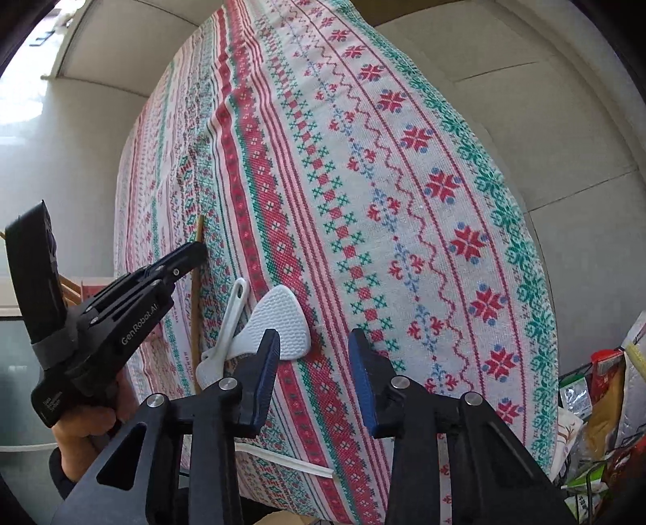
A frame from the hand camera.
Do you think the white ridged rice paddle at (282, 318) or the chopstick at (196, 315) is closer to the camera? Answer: white ridged rice paddle
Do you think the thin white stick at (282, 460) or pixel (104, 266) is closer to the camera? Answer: thin white stick at (282, 460)
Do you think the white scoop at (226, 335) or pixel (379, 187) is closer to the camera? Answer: pixel (379, 187)
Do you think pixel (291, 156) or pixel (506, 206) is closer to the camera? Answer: pixel (506, 206)
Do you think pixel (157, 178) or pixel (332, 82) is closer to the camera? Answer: pixel (332, 82)
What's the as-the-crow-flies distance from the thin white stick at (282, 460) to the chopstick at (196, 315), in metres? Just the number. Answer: 0.147
